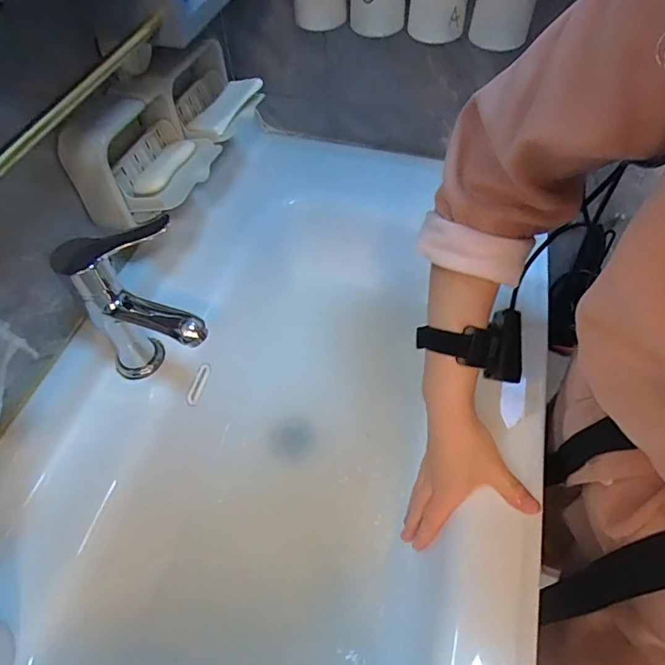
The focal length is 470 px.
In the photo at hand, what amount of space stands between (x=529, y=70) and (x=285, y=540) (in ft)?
1.648

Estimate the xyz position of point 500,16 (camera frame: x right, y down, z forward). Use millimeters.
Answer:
(179, -335, 495)

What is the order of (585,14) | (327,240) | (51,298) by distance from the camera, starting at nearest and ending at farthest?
1. (585,14)
2. (51,298)
3. (327,240)

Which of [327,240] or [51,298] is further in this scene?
[327,240]

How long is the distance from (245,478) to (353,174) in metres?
0.472

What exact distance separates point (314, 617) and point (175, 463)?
0.719ft

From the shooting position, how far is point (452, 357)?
416 mm

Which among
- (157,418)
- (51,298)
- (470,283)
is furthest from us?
(157,418)

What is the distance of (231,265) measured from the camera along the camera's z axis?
0.652 metres

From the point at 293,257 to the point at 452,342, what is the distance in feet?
1.152

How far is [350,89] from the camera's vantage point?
2.242ft

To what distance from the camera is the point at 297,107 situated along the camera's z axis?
0.725 metres

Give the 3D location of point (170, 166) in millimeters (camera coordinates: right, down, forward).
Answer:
(-173, -177, 498)

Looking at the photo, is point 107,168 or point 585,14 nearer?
point 585,14

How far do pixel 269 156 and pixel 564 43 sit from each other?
52.0 centimetres

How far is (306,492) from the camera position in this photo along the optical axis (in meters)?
0.570

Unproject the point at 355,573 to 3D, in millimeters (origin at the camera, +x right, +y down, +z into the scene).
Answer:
(25, 265, 512)

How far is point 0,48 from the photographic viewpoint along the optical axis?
1.160 feet

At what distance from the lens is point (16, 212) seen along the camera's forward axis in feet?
1.286

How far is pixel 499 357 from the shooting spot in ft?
1.453

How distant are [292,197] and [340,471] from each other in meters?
0.397

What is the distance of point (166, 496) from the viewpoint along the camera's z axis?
0.511m

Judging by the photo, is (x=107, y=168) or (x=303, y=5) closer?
(x=107, y=168)
